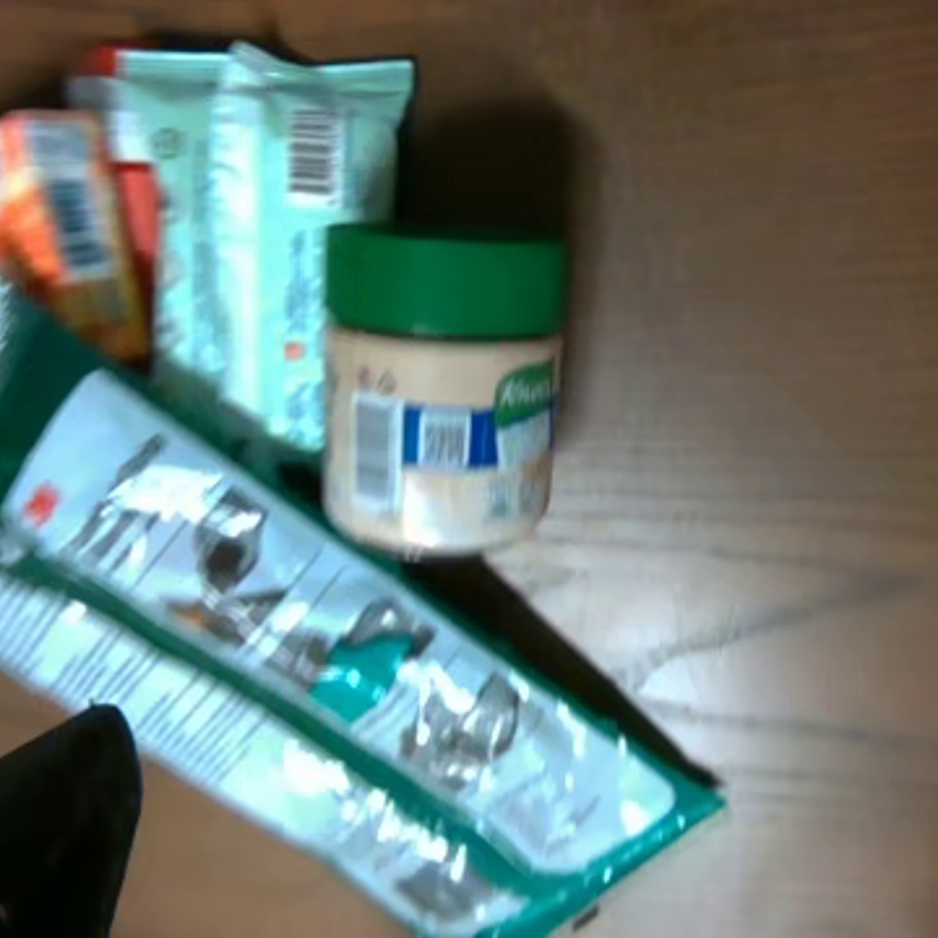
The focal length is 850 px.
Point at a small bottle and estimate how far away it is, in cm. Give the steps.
Location: (444, 298)
Opposite edges: (445, 233), (445, 553)
Size in pixels = 553 - 233 = 320 px
True size ≈ 8.3 cm
Depth = focal length * true size / size in pixels = 850 * 8.3 / 320 = 22.0 cm
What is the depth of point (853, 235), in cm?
24.7
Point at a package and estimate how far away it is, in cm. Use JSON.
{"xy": [121, 564], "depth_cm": 26.7}
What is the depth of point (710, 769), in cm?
31.2
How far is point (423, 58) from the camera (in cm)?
25.1
